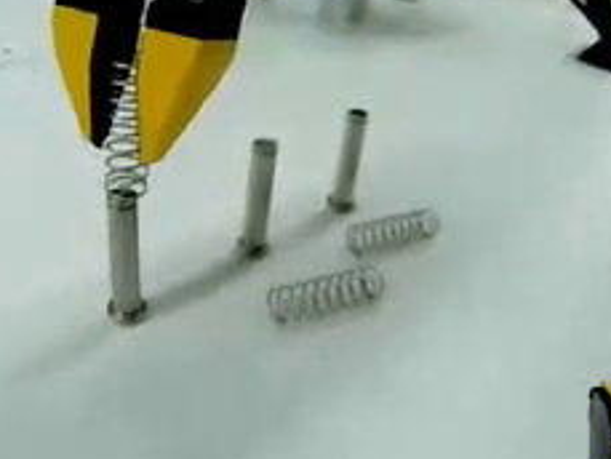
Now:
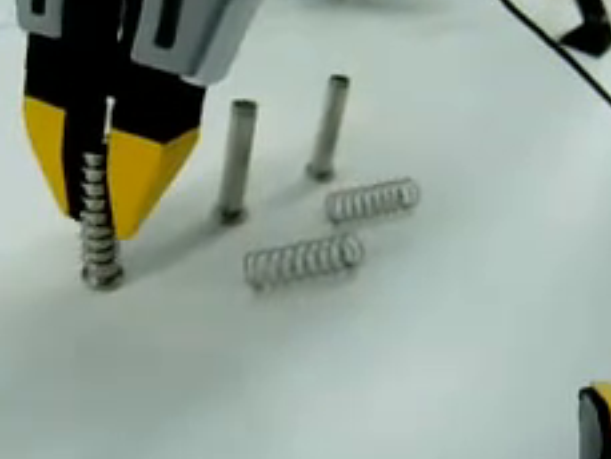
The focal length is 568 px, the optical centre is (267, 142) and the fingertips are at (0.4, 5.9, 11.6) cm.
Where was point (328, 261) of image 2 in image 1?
[350, 293]
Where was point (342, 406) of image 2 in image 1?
[364, 435]
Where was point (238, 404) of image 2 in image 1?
[260, 434]
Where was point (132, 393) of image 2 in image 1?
[156, 425]
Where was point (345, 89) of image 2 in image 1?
[363, 122]
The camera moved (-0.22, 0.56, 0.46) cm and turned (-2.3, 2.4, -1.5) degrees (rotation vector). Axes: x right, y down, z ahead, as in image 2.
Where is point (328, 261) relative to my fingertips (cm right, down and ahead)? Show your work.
Match in image 1: (350, 293)
Lens distortion: small
With the camera's turn undone = (350, 293) rotated by (2.3, -2.4, 1.5) degrees = (322, 270)
Parallax in y = 270 − 261 = 9 px, too small to triangulate
Estimated depth ≈ 24.5 cm
Right of the camera = (x − centre x) × depth / focal length = (328 − 267) × 24.5 / 568 = 2.6 cm
Down from the camera = (y − centre y) × depth / focal length = (261 − 142) × 24.5 / 568 = 5.1 cm
Offset = (right, down, depth) − fingertips = (2.6, 5.1, 24.5) − (0.4, 5.9, 11.6) = (2.2, -0.8, 12.9) cm
Between the fingers? no
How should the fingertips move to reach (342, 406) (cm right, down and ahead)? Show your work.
Match in image 1: (364, 435)
Lens distortion: too large to triangulate
Estimated depth ≈ 18.1 cm
Right of the camera ≈ 2.6 cm
Down from the camera ≈ 9.2 cm
Offset = (right, down, depth) − fingertips = (2.6, 9.2, 18.1) − (0.4, 5.9, 11.6) = (2.2, 3.3, 6.5) cm
Between the fingers? no
